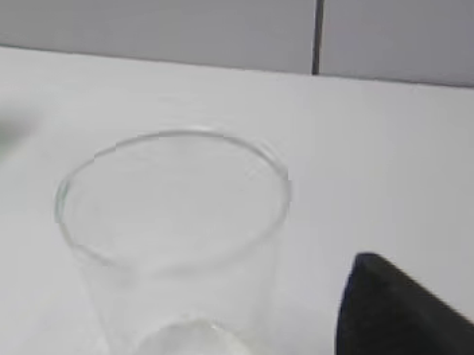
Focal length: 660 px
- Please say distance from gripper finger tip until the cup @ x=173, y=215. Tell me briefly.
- It's 143 millimeters.
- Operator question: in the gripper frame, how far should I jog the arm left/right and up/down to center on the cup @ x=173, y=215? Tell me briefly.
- You'd move 9 millimeters to the right and 50 millimeters down.
